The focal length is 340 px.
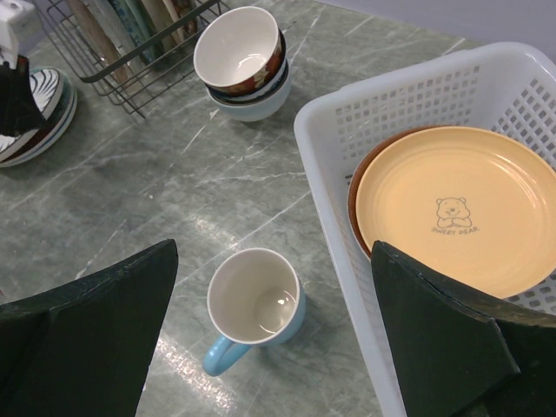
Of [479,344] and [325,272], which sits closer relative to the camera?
[479,344]

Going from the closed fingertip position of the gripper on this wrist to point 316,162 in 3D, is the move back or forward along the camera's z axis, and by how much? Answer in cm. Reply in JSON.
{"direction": "forward", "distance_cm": 18.9}

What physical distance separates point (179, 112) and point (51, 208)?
0.24 m

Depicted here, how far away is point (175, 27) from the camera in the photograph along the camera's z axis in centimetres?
47.0

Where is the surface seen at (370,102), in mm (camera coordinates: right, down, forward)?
(95, -114, 374)

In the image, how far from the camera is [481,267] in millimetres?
334

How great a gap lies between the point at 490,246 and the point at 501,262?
19 mm

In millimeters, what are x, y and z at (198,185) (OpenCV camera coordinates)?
(-121, -30, 480)

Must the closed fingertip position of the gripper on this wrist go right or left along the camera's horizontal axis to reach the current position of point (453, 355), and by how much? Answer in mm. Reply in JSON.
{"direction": "right", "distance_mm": 44}

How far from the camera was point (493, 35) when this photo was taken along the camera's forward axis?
485 millimetres

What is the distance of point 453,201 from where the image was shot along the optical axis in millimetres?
369

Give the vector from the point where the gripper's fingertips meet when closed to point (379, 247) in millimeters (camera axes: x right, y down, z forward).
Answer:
(44, -2, -11)

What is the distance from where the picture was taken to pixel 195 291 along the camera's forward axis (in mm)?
413

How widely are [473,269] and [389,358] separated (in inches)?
5.45

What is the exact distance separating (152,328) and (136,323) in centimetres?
1.4

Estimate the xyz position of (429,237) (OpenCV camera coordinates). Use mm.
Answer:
(154, 33, 360)

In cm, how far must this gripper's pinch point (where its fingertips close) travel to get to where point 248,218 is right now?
29.6

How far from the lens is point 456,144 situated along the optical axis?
0.39 m

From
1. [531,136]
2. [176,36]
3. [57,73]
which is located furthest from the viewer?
[57,73]

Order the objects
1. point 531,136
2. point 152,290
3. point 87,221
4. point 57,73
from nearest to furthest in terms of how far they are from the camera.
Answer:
point 152,290, point 531,136, point 87,221, point 57,73

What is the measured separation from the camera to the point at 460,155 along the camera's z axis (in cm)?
38.5

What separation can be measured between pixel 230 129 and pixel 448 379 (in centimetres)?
47.8

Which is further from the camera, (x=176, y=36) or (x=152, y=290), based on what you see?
(x=176, y=36)

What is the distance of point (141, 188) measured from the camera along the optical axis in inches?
19.62

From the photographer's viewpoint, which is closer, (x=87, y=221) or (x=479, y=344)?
(x=479, y=344)

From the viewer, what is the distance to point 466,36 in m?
0.51

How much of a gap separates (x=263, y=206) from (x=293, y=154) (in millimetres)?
86
